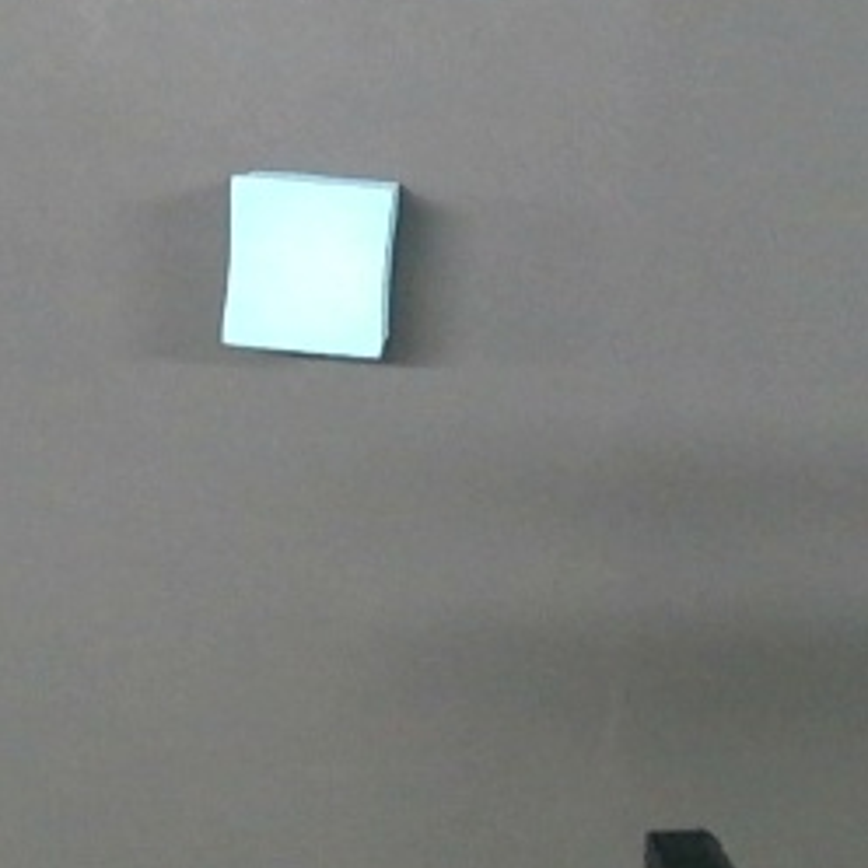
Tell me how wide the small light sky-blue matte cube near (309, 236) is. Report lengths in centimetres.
5.8 centimetres

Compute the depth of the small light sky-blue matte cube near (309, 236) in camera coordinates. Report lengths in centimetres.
49.5 centimetres

